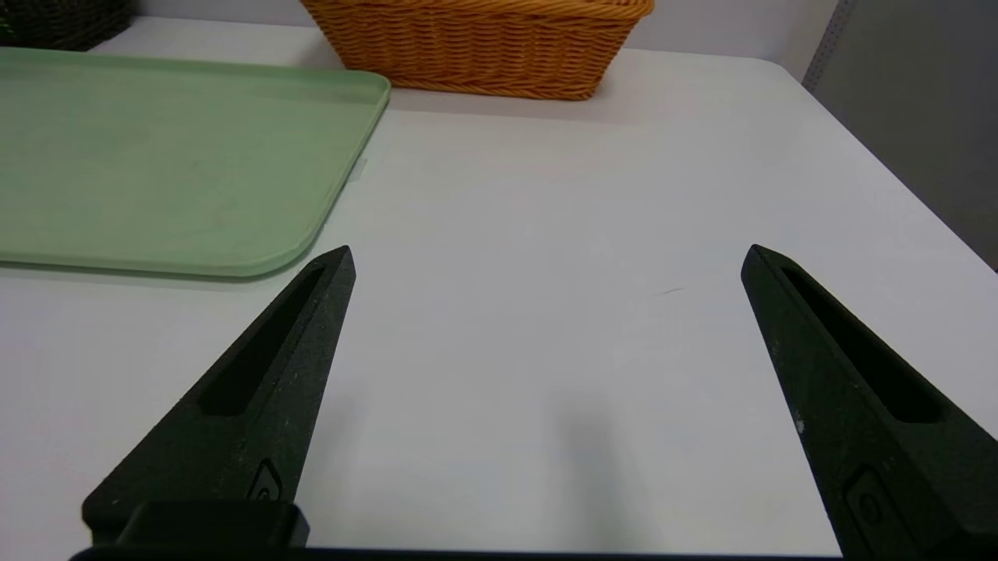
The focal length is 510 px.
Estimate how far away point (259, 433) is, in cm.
7.2
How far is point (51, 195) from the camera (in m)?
0.300
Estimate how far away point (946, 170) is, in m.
0.754
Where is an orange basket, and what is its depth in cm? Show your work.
Location: (476, 47)
Edges: (334, 50), (619, 50)
Apparent size = 619 - 334 = 285 px
Real size: about 24.0 cm
Distance from the camera = focal length * real size / apparent size = 510 * 24.0 / 285 = 42.9 cm
